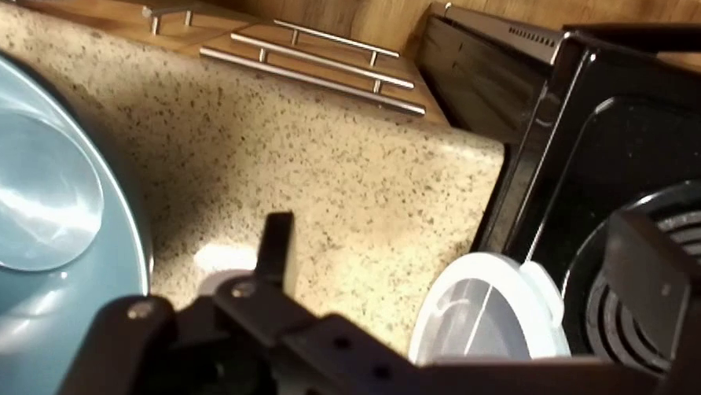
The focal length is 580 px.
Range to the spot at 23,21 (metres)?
Somewhere near 0.411 m.
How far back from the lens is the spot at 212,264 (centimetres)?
The spot at 212,264 sits about 46.8 cm away.
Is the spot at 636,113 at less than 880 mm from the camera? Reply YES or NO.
YES.
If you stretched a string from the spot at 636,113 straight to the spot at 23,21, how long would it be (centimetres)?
I'd say 42.8 cm.
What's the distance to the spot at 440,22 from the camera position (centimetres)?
The spot at 440,22 sits about 101.5 cm away.
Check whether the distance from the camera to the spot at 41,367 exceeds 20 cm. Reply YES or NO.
YES.
